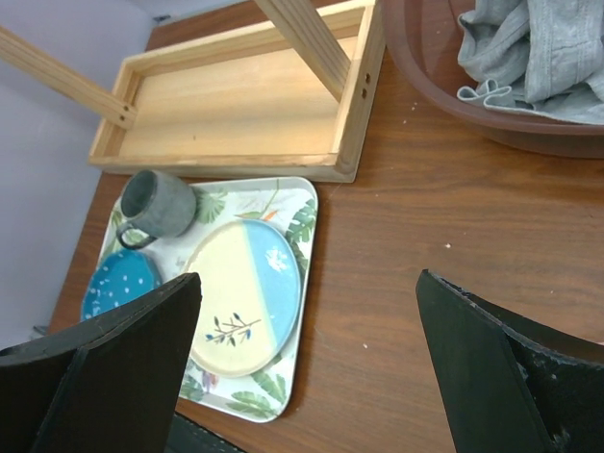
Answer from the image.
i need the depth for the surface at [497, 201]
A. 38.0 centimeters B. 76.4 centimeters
A. 38.0 centimeters
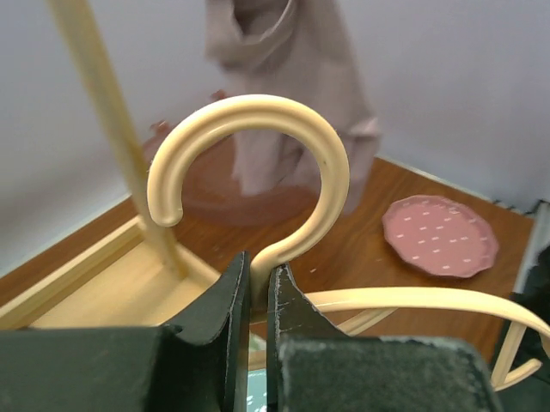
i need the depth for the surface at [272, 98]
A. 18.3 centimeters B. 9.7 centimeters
B. 9.7 centimeters
